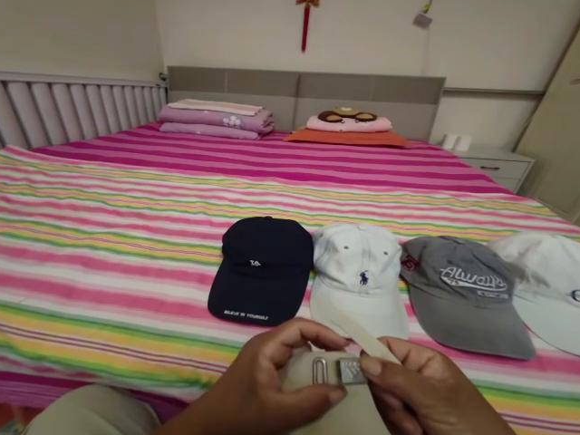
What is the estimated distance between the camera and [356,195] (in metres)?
0.915

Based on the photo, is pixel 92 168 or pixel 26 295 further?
pixel 92 168

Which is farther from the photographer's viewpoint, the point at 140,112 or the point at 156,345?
the point at 140,112

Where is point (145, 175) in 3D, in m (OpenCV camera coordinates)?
(-0.501, -0.196, 0.959)

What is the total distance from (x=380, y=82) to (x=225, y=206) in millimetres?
1726

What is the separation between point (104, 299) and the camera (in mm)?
480

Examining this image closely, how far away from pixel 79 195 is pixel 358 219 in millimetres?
788

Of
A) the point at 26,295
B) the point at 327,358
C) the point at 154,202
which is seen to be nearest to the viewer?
the point at 327,358

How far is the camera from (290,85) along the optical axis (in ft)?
6.152

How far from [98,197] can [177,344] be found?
0.615 meters

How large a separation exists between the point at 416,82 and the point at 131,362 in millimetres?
2312

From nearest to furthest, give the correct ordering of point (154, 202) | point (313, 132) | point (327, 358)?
point (327, 358)
point (154, 202)
point (313, 132)

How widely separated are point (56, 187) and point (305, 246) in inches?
32.19

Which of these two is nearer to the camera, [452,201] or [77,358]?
[77,358]

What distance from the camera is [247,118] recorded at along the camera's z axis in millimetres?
1657

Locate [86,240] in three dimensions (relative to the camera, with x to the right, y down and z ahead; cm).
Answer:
(-43.0, 6.3, 60.7)

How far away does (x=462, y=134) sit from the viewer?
2.093 meters

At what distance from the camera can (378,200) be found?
34.86 inches

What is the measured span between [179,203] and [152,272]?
31.6cm

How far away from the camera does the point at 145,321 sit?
0.448m

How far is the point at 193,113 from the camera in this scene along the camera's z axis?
67.51 inches

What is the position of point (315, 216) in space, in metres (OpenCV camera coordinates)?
(0.066, -0.006, 0.761)

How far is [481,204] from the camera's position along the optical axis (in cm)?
90.1
